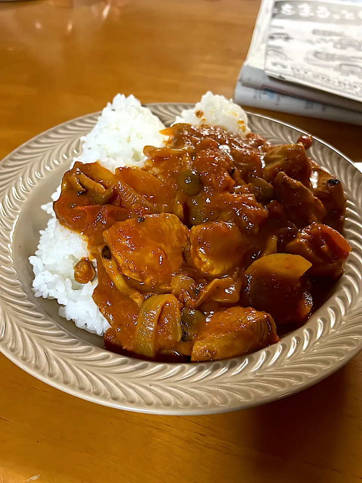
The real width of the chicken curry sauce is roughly 157mm.
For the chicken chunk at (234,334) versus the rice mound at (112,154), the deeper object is the rice mound.
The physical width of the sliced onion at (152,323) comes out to 26mm.
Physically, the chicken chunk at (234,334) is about 44mm in length.
